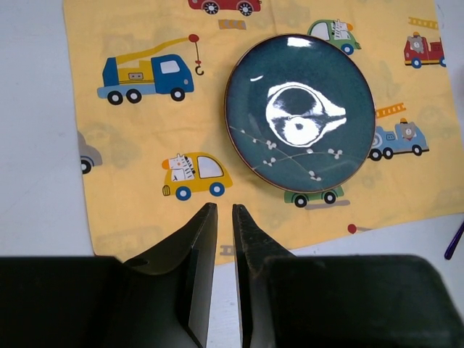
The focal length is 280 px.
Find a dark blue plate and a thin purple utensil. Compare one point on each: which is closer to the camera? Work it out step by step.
Dark blue plate: pixel (300, 112), depth: about 38.9 cm
Thin purple utensil: pixel (448, 254), depth: about 43.0 cm
Comparison: 38.9 < 43.0
Closer: dark blue plate
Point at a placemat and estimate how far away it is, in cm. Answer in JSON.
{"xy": [154, 61], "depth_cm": 35.9}
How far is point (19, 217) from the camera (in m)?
0.32
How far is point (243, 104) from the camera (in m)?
0.36
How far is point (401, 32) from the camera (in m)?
0.45
